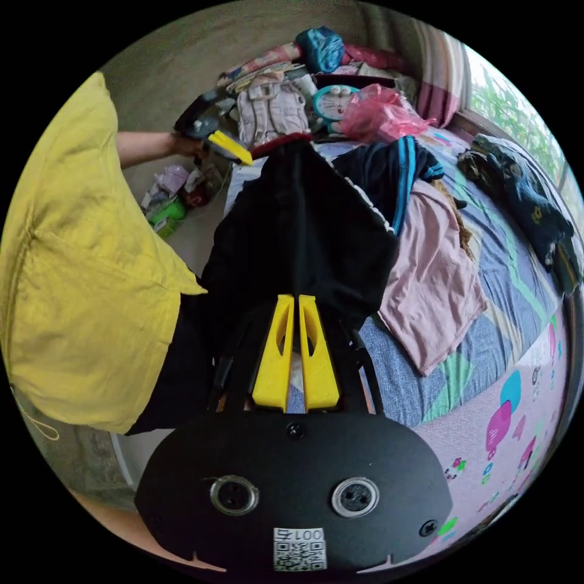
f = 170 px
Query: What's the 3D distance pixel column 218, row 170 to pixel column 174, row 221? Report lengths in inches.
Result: Around 30.4 in
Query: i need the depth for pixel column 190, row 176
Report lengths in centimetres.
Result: Around 136.3 cm
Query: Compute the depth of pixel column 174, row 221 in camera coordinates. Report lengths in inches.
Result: Around 62.0 in
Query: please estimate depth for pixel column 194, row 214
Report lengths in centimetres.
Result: Around 158.2 cm
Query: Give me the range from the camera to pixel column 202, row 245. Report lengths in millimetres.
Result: Around 1361 mm
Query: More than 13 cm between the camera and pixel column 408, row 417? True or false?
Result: True
